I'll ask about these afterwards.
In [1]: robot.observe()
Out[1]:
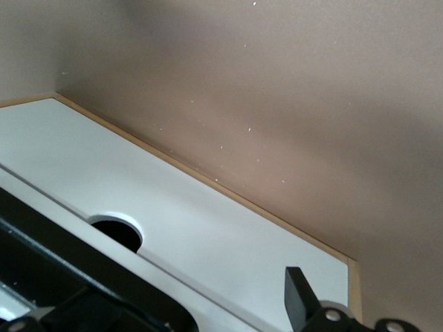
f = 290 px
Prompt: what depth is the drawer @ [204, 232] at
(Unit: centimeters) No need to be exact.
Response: 20 centimetres.

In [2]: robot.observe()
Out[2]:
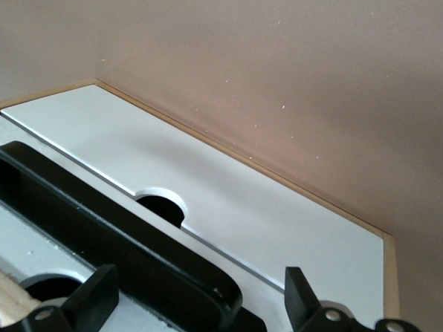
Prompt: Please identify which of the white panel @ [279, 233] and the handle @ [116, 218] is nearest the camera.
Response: The handle.

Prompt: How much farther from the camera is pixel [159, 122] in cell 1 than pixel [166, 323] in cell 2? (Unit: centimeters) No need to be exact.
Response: 13 centimetres.

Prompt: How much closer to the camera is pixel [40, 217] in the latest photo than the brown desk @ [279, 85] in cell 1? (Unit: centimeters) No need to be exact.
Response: 6 centimetres.

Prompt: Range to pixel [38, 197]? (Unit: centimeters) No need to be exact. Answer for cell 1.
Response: 17 centimetres.

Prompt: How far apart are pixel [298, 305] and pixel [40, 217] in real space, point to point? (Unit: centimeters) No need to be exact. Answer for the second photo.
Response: 14 centimetres.

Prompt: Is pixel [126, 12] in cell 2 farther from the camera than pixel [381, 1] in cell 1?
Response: Yes.

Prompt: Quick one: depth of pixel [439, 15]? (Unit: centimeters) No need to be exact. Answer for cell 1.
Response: 17 centimetres.

